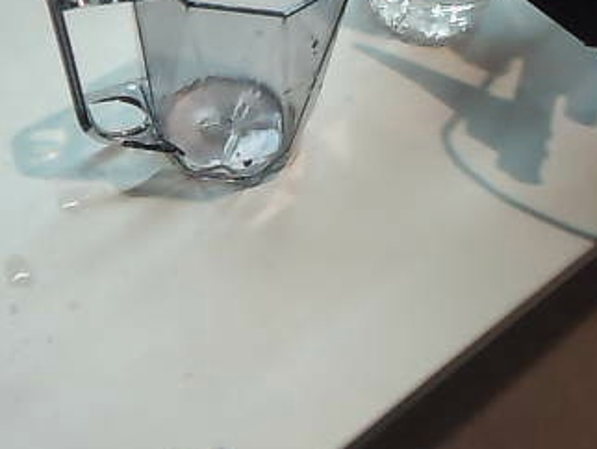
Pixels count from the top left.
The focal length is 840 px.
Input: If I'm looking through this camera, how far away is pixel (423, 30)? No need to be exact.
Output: 0.40 m
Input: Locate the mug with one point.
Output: (221, 12)
